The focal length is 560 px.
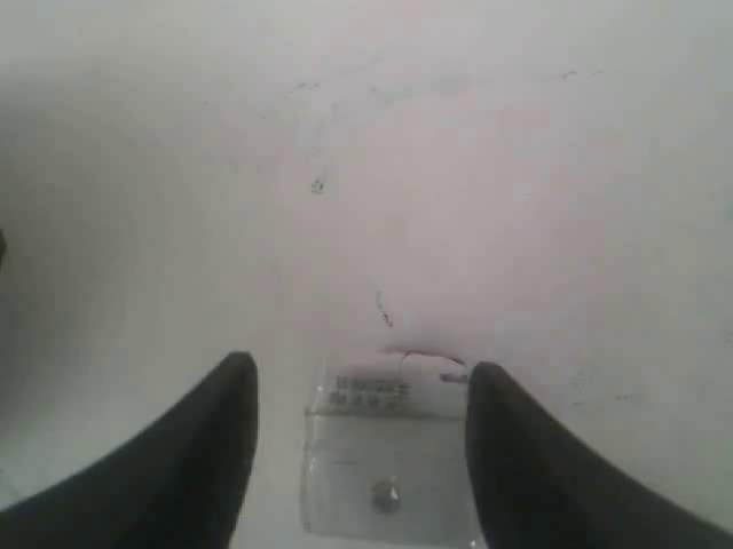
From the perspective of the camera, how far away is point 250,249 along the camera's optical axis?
26.7 cm

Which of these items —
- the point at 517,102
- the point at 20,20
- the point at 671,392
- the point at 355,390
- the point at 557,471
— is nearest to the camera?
the point at 557,471

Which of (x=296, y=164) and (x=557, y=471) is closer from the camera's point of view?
(x=557, y=471)

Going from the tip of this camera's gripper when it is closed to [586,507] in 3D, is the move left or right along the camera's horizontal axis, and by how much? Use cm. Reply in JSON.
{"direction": "right", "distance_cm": 2.8}

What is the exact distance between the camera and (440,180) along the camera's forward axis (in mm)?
257

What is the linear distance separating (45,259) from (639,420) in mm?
281

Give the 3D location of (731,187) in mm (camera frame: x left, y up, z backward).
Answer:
(-151, 26, -236)

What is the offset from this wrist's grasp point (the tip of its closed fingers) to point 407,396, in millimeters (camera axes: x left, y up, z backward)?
(-11, -5, -24)

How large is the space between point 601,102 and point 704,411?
13.5cm

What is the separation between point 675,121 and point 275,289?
0.190 m

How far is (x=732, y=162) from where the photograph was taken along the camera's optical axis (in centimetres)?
23.7

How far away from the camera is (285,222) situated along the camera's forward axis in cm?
26.6

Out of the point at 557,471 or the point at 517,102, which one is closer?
the point at 557,471

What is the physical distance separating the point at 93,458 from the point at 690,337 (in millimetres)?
264

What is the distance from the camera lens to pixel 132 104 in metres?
0.291

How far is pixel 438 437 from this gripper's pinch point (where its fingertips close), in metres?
0.030

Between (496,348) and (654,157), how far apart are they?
0.106 metres

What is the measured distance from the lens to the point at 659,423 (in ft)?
0.738

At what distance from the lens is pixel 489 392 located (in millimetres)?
103

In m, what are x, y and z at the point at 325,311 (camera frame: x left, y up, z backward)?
(0.018, -0.028, -0.255)

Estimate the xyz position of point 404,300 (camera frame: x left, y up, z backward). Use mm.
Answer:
(-18, -22, -250)

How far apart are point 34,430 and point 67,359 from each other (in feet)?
0.116

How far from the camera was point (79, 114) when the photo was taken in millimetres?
295

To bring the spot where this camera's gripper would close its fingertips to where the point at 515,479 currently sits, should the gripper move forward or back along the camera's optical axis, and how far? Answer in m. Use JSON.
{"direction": "back", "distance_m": 0.032}

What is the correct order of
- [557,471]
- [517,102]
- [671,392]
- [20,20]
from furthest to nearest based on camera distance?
[20,20]
[517,102]
[671,392]
[557,471]

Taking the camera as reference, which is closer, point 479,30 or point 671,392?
point 671,392

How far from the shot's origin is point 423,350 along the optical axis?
24.5 cm
